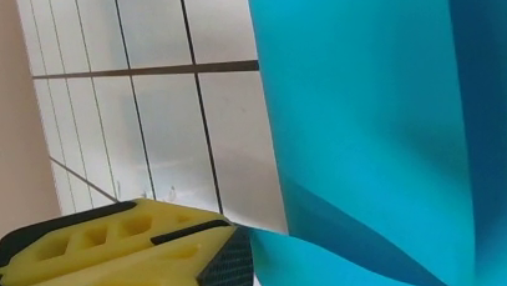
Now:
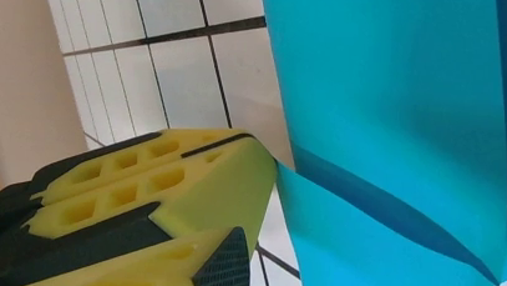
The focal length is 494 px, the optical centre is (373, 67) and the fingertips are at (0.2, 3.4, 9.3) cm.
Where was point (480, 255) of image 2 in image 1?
[452, 283]
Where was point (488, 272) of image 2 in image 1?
out of view
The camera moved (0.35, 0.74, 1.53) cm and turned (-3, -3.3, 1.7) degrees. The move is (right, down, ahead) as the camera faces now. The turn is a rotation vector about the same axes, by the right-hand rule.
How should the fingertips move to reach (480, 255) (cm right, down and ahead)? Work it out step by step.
In image 1: (452, 283)
Lens distortion: small
With the camera's turn undone = (452, 283) rotated by (3, 3.3, -1.7) degrees = (485, 252)
Disparity in x = 485 - 480 = 5 px, too small to triangulate
Depth ≈ 9.8 cm
Right of the camera = (x - centre x) * depth / focal length = (480 - 373) * 9.8 / 494 = 2.1 cm
Down from the camera = (y - centre y) * depth / focal length = (255 - 67) * 9.8 / 494 = 3.7 cm
From the fingertips = (right, down, depth) - fingertips = (2.1, 3.7, 9.8) - (0.2, 3.4, 9.3) = (1.9, 0.3, 0.5) cm
Between the fingers? yes
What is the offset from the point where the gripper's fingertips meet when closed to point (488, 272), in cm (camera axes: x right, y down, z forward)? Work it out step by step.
In image 1: out of view, so can't triangulate
Depth ≈ 9.8 cm
Right of the camera = (x - centre x) * depth / focal length = (488 - 373) * 9.8 / 494 = 2.3 cm
Down from the camera = (y - centre y) * depth / focal length = (272 - 67) * 9.8 / 494 = 4.1 cm
From the fingertips = (right, down, depth) - fingertips = (2.3, 4.1, 9.8) - (0.2, 3.4, 9.3) = (2.1, 0.7, 0.5) cm
Between the fingers? maybe
